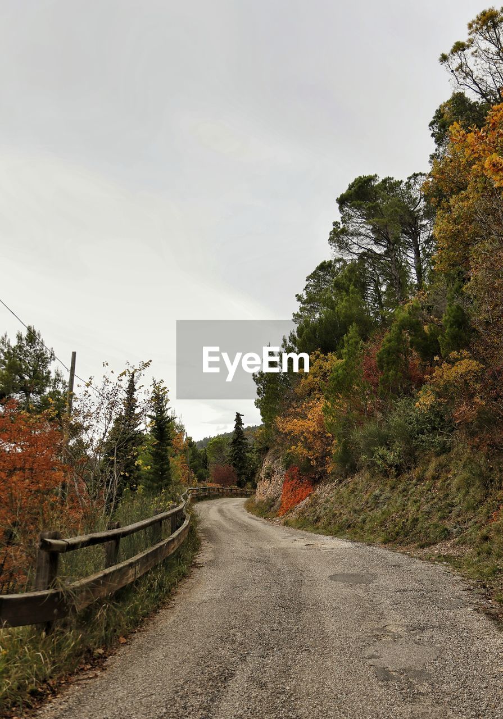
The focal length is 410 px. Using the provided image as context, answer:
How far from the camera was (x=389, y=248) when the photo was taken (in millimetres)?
29672

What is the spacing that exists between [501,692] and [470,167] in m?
14.7

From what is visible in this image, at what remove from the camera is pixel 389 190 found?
97.2 ft

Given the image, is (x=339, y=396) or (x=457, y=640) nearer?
(x=457, y=640)

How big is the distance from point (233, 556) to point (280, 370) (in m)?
24.6

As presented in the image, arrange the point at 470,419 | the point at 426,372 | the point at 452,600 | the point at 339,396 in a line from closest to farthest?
the point at 452,600, the point at 470,419, the point at 426,372, the point at 339,396

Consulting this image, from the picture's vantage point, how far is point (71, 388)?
19516 mm

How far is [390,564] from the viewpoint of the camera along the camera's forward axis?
26.7 ft

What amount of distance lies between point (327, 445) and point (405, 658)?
1884 cm

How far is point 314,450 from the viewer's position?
22844 mm

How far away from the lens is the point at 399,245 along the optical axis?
2984cm

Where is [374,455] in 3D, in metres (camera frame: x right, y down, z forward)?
(4.58, 3.58, 15.42)

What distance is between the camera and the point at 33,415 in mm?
17312

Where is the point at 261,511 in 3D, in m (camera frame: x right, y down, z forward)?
(0.68, 10.83, 29.55)

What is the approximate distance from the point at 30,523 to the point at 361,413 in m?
15.7

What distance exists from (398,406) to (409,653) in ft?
40.5

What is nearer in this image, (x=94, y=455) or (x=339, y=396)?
(x=94, y=455)

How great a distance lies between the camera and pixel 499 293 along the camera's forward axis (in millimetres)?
10547

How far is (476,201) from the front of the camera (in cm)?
1173

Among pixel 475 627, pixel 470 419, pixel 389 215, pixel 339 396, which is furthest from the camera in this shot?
pixel 389 215

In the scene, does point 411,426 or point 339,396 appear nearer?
point 411,426

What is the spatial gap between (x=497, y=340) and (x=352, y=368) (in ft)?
29.6

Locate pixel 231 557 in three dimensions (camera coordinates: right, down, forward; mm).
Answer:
(-453, 4563, 9555)
